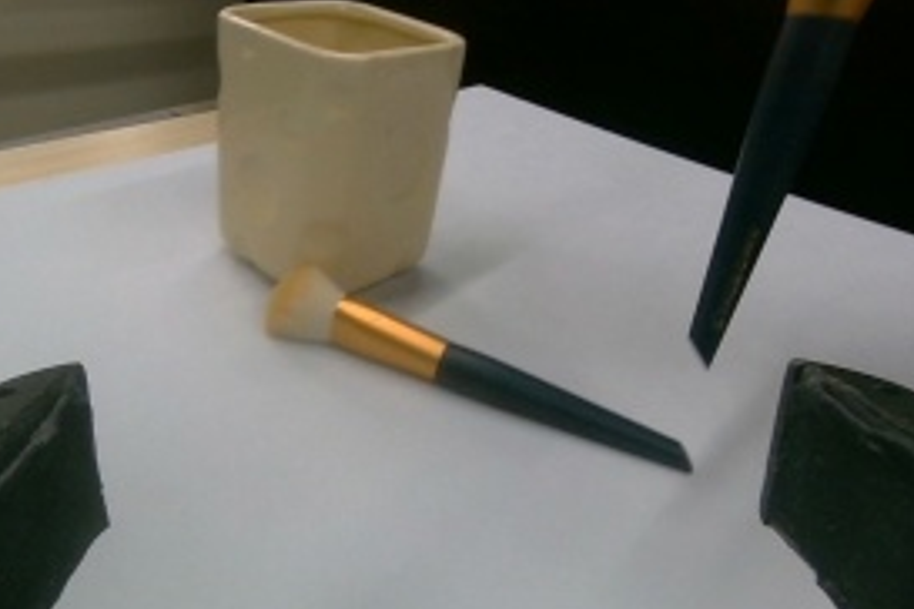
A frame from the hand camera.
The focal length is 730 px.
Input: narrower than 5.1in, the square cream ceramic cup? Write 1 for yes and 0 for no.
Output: 1
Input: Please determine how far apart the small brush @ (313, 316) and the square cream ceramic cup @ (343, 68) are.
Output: 3.7in
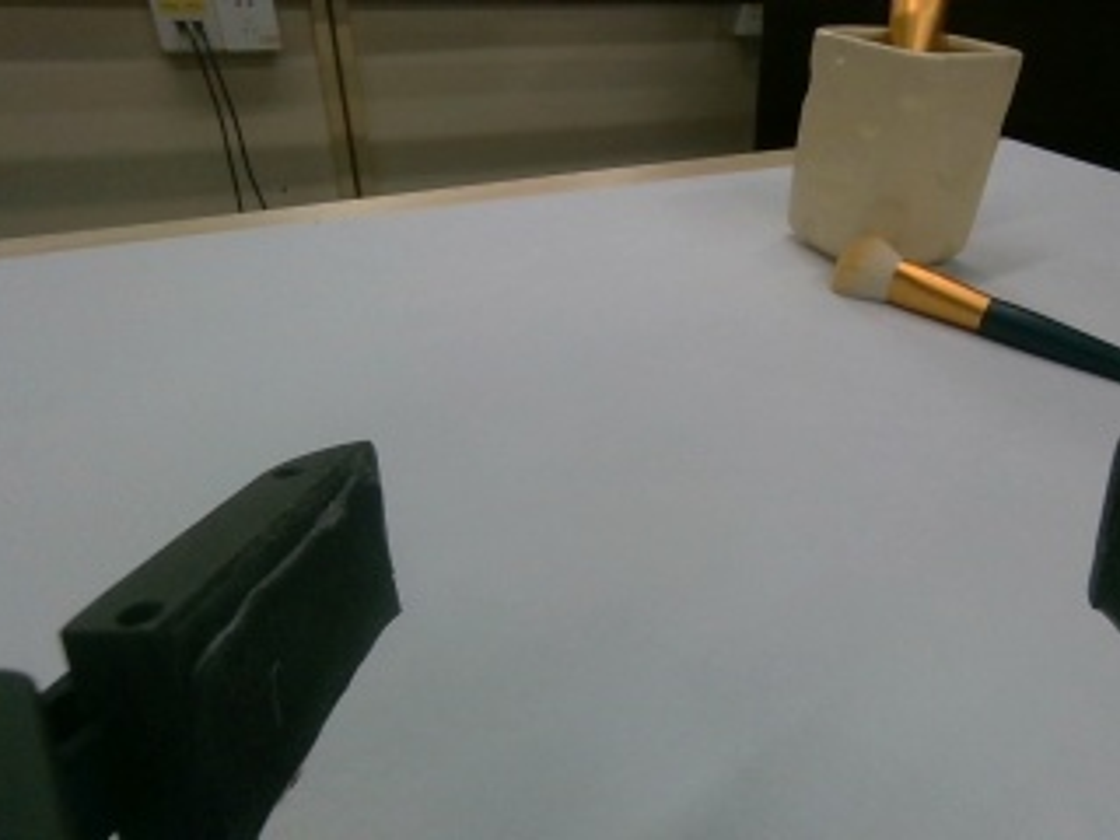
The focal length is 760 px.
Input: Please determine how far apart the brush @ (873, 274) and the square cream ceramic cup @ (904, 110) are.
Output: 3.0in
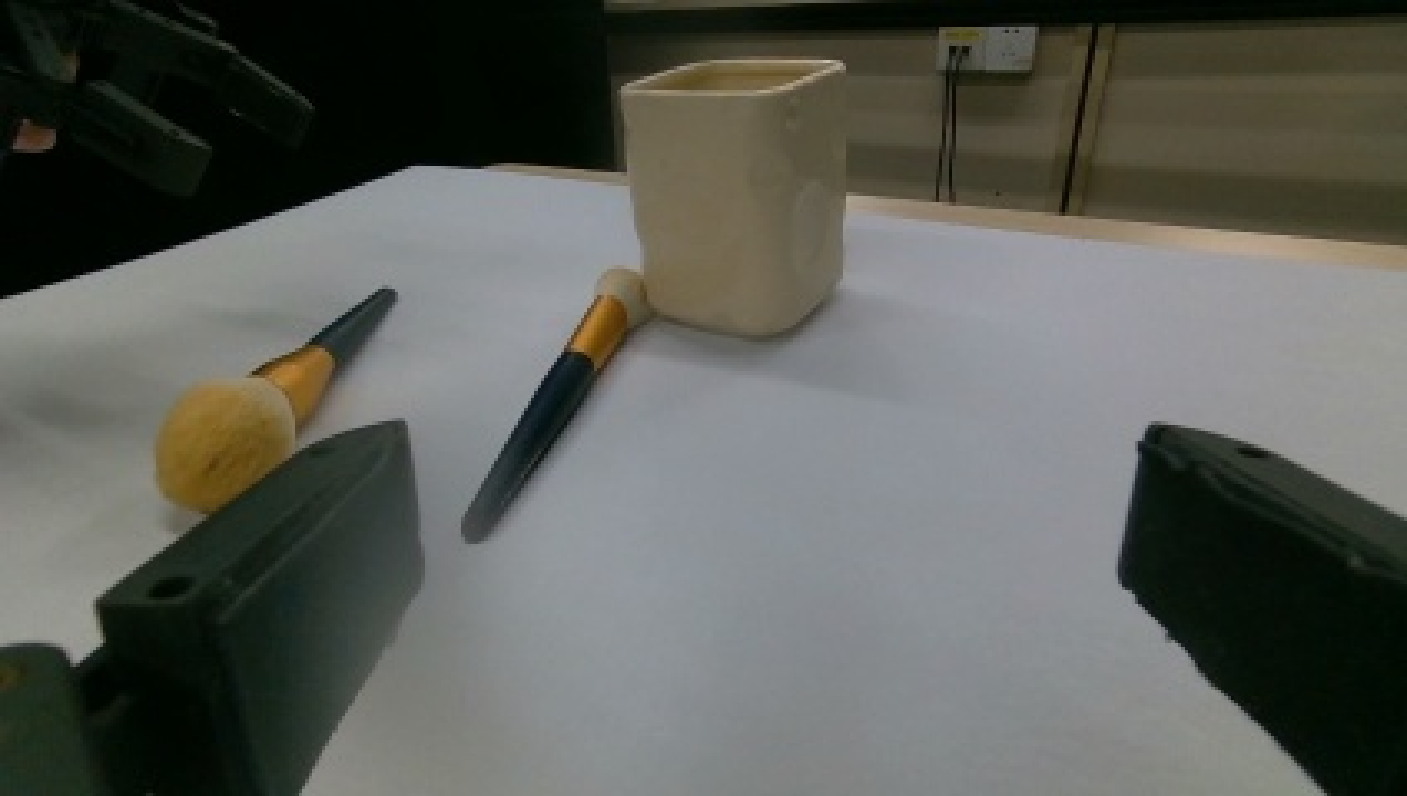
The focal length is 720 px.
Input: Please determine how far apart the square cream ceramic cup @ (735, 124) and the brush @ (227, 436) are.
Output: 8.4in
